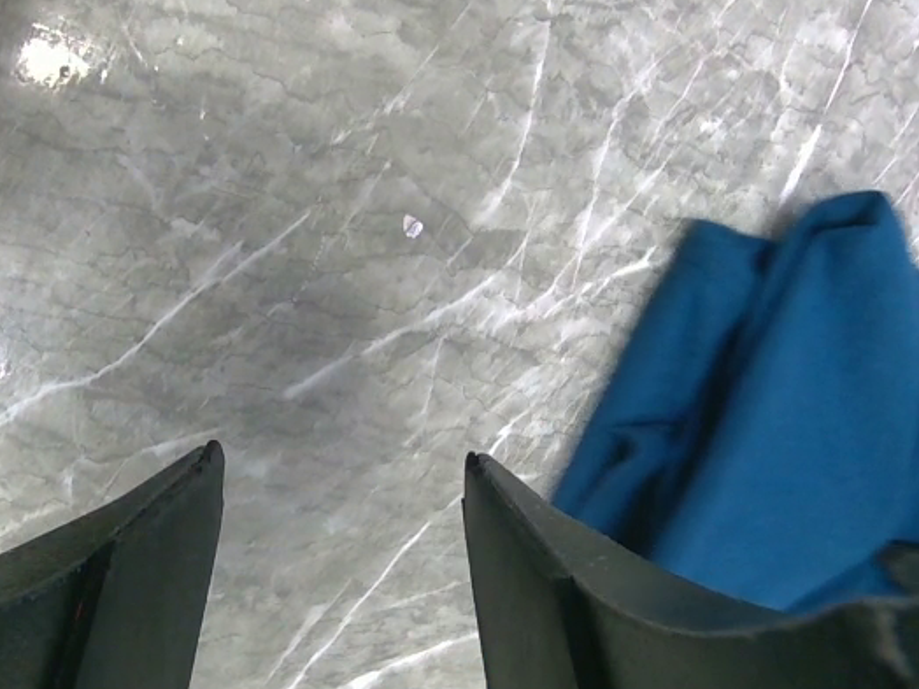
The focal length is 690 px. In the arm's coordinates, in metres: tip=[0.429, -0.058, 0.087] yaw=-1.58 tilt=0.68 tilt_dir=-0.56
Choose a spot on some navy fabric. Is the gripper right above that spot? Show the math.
Navy fabric: pixel (755, 449)
Where the gripper would land: (260, 372)
Error right in the picture ~ 0.190 m
Error up in the picture ~ -0.045 m
Picture right, in the arm's axes = (cos(yaw), sin(yaw)) = (cos(-1.58), sin(-1.58)) = (-0.009, -1.000)
Picture up, in the arm's axes = (-sin(yaw), cos(yaw)) = (1.000, -0.009)
Move = error right * picture right + error up * picture up = 0.190 * (-0.009, -1.000) + (-0.045) * (1.000, -0.009) = (-0.047, -0.190) m
Target = tip + move = (0.429, -0.058) + (-0.047, -0.190) = (0.382, -0.248) m
Distance to move = sqrt((-0.047)**2 + (-0.190)**2) = 0.196 m
Lined up (within 0.02 m)? 0.196 >= 0.02, so no
